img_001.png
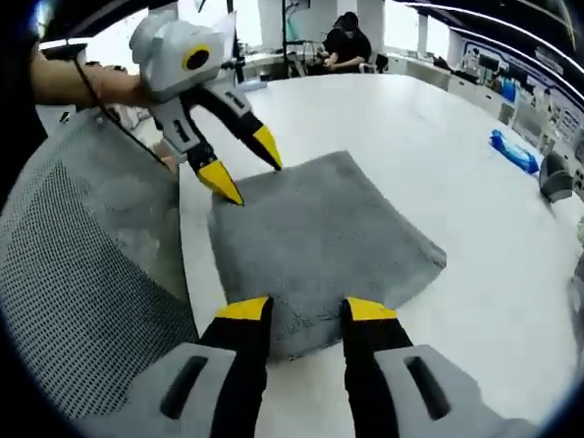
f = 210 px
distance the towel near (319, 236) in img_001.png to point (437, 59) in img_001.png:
404.4 cm
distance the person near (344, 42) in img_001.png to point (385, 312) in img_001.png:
247.2 cm
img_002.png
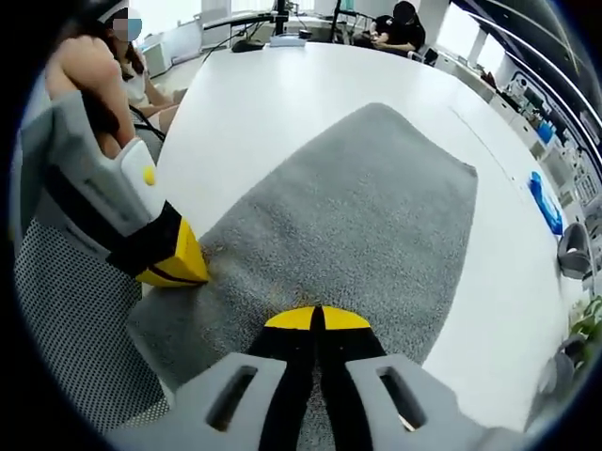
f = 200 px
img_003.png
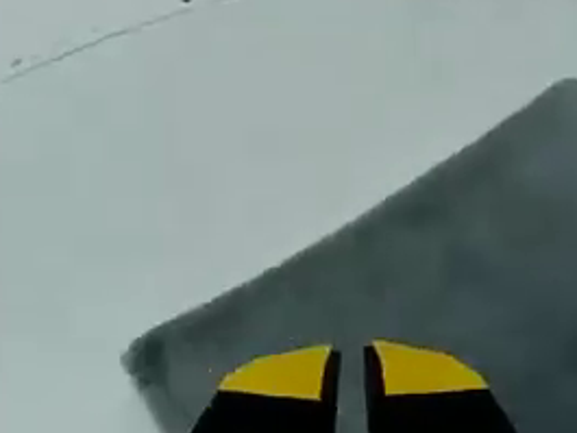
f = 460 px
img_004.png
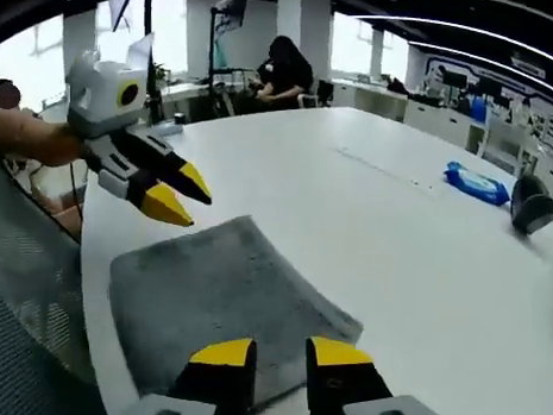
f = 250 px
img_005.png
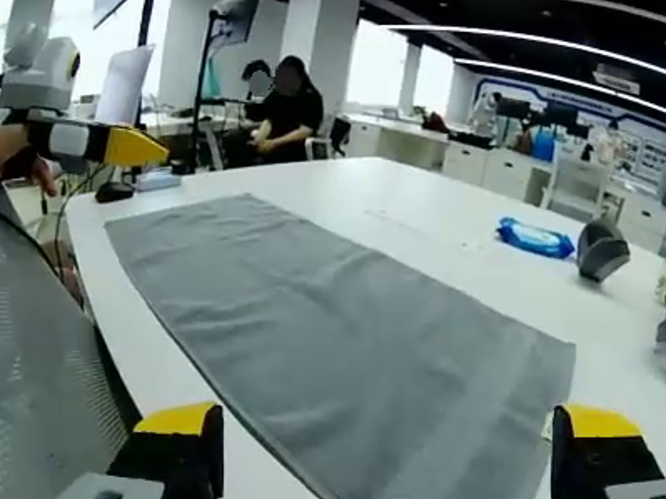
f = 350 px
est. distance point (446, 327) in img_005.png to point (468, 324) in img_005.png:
3.2 cm
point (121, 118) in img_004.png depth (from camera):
20.5 cm
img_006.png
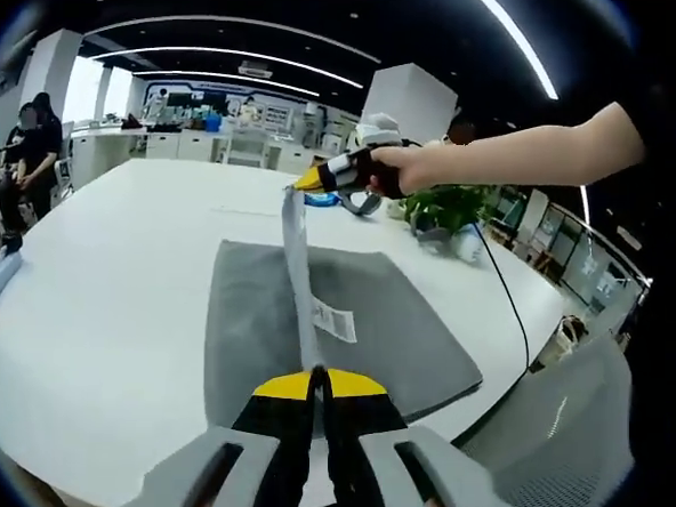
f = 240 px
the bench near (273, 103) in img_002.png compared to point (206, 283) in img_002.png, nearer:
point (206, 283) in img_002.png
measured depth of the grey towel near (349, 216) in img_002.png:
15.0 cm
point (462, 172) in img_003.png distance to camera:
27.0 cm
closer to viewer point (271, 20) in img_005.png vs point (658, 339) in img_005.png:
point (658, 339) in img_005.png
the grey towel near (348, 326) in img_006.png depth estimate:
31.8 cm
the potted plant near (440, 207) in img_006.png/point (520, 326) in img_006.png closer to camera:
point (520, 326) in img_006.png
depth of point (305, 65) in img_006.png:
387.5 cm
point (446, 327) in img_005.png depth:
39.0 cm
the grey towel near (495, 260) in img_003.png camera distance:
22.8 cm
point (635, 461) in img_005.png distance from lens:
5.1 cm
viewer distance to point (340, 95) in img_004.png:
320.4 cm
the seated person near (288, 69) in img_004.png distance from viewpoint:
210.1 cm
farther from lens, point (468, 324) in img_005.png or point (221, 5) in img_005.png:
point (221, 5) in img_005.png
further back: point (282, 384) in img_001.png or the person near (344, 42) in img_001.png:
the person near (344, 42) in img_001.png
